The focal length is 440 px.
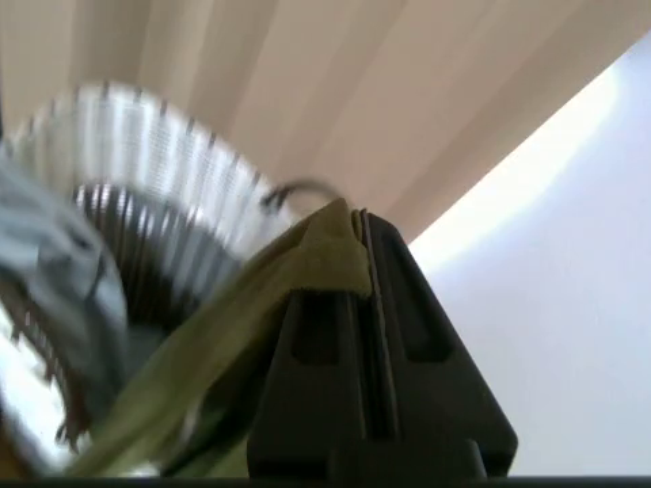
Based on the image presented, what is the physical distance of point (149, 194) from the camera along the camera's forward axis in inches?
23.30

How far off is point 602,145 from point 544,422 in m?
0.452

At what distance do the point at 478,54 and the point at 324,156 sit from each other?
0.323 metres

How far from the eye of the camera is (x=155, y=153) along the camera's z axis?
1.799 feet

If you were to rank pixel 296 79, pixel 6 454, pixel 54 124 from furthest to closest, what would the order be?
pixel 296 79 > pixel 6 454 > pixel 54 124

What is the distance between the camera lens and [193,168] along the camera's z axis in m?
0.539

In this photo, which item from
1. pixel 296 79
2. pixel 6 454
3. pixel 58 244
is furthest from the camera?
pixel 296 79

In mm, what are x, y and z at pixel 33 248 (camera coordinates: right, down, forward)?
(-224, 4, 335)

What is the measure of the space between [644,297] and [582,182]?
0.193m

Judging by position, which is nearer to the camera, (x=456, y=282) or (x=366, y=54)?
(x=366, y=54)

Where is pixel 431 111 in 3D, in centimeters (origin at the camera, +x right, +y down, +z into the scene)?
(18.8, -23.2, 78.1)

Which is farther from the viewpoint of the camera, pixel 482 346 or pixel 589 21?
pixel 482 346

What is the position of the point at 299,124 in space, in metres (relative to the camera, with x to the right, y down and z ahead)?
(-0.048, -0.221, 0.818)

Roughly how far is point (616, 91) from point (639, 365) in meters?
0.403

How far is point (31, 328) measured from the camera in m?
0.314

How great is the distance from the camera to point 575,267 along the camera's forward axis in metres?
0.699

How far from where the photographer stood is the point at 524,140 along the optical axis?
0.777m

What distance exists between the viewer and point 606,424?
66.1 cm

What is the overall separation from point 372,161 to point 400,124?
4.12 inches

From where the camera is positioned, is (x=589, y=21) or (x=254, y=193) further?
(x=589, y=21)

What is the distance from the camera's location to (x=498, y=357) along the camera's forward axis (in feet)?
2.574

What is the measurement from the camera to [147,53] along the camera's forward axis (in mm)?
669

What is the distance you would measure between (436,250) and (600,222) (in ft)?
1.077
